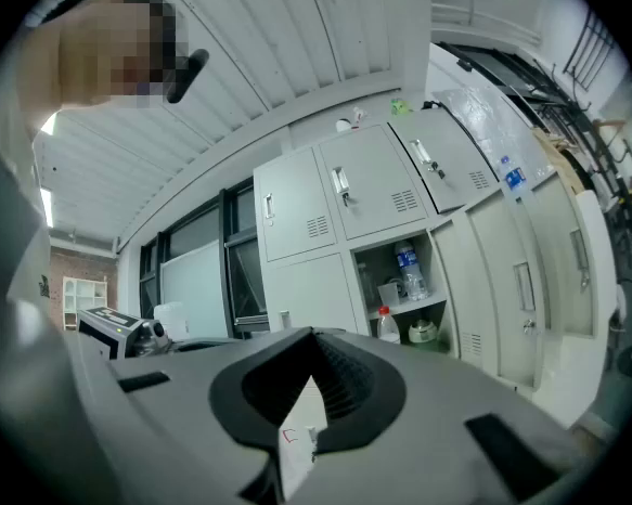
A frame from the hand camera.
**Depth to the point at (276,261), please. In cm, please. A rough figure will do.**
56 cm.

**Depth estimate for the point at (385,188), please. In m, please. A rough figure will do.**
0.48 m.

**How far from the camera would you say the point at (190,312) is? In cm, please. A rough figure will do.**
168 cm.

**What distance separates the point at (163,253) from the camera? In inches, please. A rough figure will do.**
82 in.

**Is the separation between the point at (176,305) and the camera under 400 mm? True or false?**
False.

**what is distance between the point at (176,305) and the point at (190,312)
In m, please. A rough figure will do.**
0.88 m.

